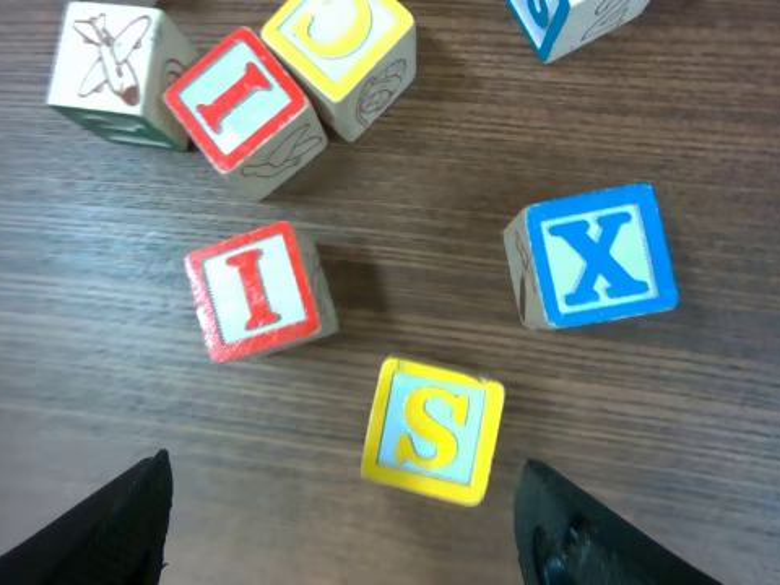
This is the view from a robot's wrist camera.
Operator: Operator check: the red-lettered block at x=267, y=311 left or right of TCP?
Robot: left
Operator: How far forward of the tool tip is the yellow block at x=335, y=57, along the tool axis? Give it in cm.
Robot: 7.4 centimetres
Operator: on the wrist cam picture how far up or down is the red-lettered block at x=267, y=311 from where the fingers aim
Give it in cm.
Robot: up 1.2 centimetres
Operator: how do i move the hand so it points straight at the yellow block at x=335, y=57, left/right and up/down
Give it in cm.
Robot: left 0.2 centimetres, then up 7.0 centimetres
